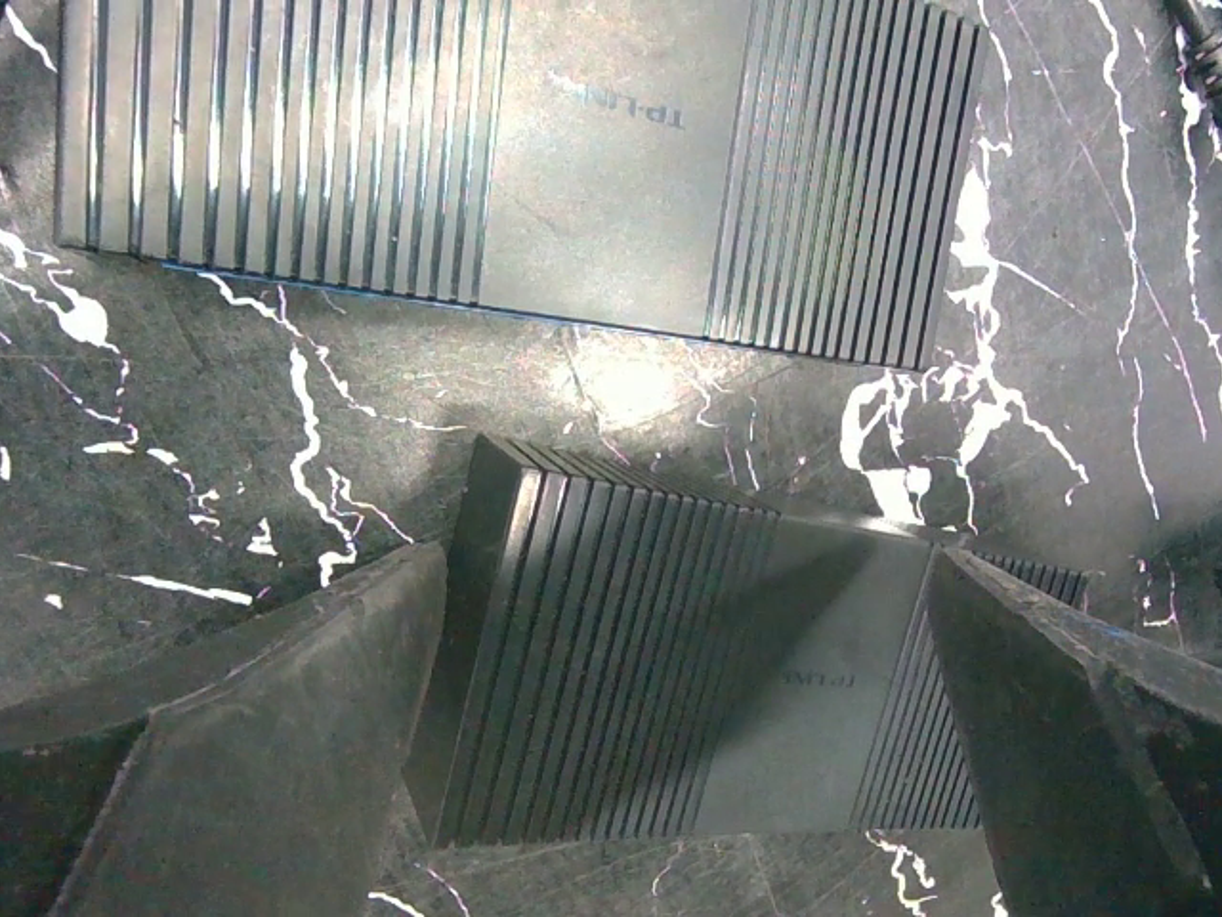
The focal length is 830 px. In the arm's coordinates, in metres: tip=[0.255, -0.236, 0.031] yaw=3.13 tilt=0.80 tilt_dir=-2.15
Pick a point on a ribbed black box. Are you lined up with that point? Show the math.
Ribbed black box: at (665, 707)
Spot straight below the gripper: (682, 564)
Error right in the picture ≈ -0.005 m
Error up in the picture ≈ -0.026 m
Picture right, in the arm's axes = (cos(yaw), sin(yaw)) = (cos(3.13), sin(3.13)) = (-1.000, 0.012)
Picture up, in the arm's axes = (-sin(yaw), cos(yaw)) = (-0.012, -1.000)
Move = error right × picture right + error up × picture up = -0.005 × (-1.000, 0.012) + (-0.026) × (-0.012, -1.000) = (0.005, 0.026) m
Target = tip + move = (0.255, -0.236) + (0.005, 0.026) = (0.260, -0.210) m
Length of the move = √(0.005² + 0.026²) = 0.026 m
Lined up (within 0.02 m)? 0.026 ≥ 0.02, so no
